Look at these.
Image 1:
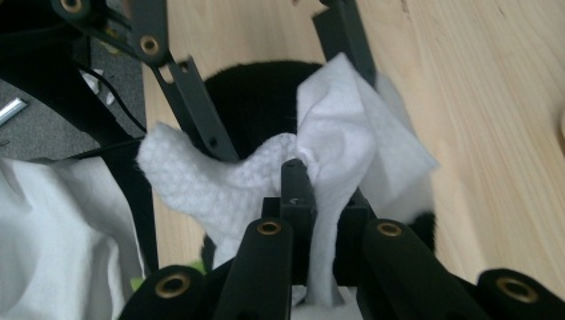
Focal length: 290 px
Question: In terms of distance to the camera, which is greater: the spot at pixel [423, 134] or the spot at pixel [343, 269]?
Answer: spot at pixel [423, 134]

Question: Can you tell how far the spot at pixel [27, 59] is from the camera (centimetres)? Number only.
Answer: 31.1

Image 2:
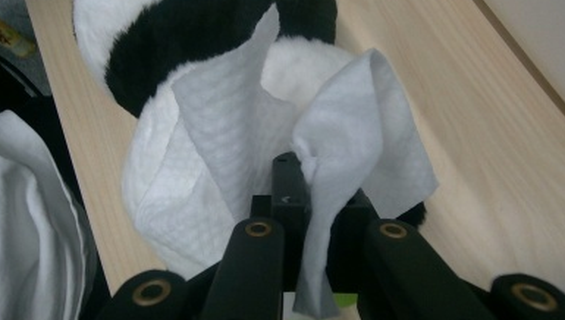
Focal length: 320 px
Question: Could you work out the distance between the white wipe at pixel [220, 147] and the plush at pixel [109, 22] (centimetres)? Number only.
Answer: 9.2

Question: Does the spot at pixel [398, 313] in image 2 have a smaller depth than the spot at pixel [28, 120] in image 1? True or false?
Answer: True.

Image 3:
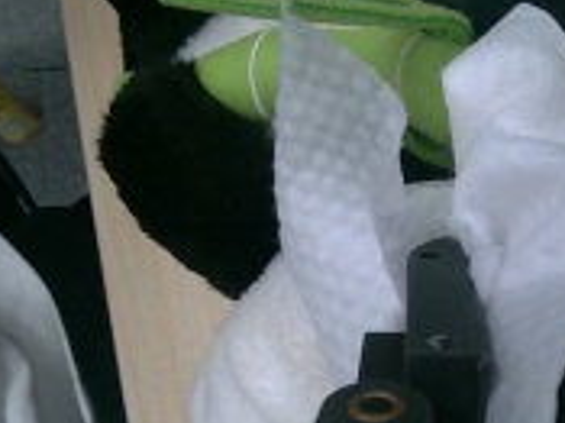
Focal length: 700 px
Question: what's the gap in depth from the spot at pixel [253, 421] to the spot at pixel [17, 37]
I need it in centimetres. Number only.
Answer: 134.1

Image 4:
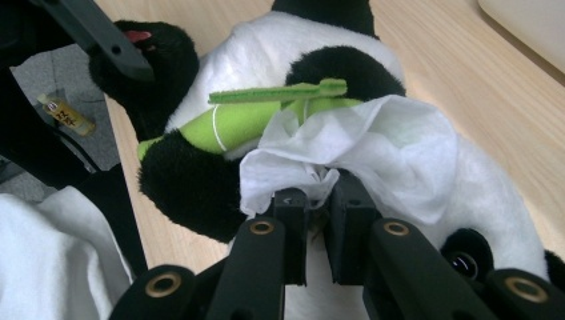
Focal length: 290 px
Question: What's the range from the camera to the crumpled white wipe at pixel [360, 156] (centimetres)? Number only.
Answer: 9.3

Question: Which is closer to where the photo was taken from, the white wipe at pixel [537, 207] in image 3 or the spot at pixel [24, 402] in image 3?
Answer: white wipe at pixel [537, 207] in image 3

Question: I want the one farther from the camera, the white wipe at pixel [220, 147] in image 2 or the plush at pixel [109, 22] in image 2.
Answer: plush

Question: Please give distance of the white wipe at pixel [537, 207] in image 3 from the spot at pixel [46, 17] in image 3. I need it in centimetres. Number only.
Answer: 150.1

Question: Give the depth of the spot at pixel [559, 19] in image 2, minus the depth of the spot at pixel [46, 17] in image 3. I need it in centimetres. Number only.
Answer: -127.2

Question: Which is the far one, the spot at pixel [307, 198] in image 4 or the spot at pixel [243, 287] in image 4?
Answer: spot at pixel [307, 198] in image 4

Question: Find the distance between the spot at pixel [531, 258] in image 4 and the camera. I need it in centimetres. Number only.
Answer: 8.9

